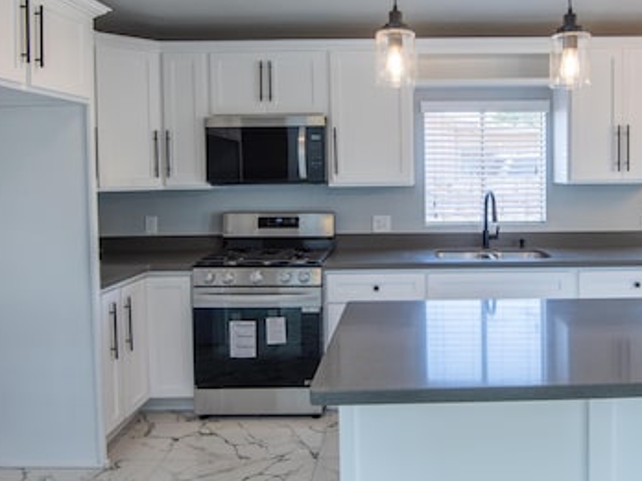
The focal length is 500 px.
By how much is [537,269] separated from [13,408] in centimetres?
286

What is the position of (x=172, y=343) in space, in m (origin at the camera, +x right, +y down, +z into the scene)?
(-0.84, 0.60, 3.32)

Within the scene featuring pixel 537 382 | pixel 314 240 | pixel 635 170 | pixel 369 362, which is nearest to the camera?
pixel 537 382

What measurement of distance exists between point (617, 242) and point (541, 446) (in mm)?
2447

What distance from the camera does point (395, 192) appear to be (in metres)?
3.57

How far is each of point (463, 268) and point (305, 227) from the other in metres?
1.19

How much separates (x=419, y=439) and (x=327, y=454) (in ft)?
4.53

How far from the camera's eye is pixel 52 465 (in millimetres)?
2946

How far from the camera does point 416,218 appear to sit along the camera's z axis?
140 inches

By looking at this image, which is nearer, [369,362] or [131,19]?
[369,362]

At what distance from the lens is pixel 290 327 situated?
10.2ft

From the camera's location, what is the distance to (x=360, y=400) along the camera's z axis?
127cm

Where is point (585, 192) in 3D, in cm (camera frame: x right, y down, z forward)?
(192, -34, 334)

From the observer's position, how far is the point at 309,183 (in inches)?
131

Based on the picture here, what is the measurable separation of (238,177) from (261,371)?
1202 mm

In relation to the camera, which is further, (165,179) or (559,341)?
(165,179)

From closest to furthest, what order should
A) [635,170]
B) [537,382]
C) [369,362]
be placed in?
[537,382] → [369,362] → [635,170]

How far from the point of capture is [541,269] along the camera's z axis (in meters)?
2.83

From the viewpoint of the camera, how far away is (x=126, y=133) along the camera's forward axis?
335cm

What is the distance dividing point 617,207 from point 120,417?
341 cm

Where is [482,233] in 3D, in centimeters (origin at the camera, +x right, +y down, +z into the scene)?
(115, -5, 342)

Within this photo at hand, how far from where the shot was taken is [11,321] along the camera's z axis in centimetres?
288

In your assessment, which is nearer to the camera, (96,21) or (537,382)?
(537,382)
